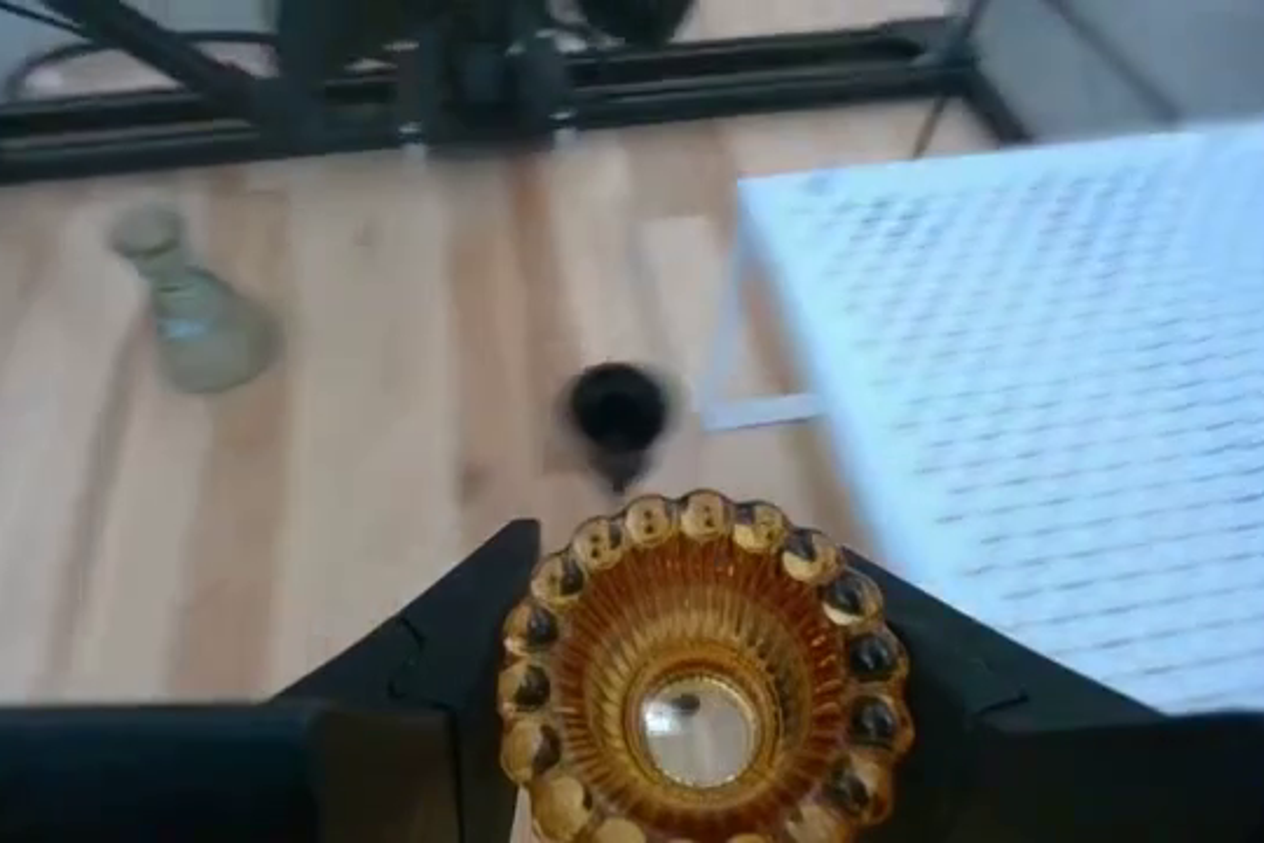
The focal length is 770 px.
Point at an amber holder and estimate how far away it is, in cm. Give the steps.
Pixel: (694, 593)
Edges: (504, 666), (907, 666)
Apparent size = 907 - 504 = 403 px
Physical size ≈ 3.7 cm
Depth = focal length × physical size / apparent size = 770 × 3.7 / 403 = 7.1 cm
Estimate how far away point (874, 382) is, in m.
0.229
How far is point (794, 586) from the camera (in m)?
0.077
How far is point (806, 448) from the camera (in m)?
0.401
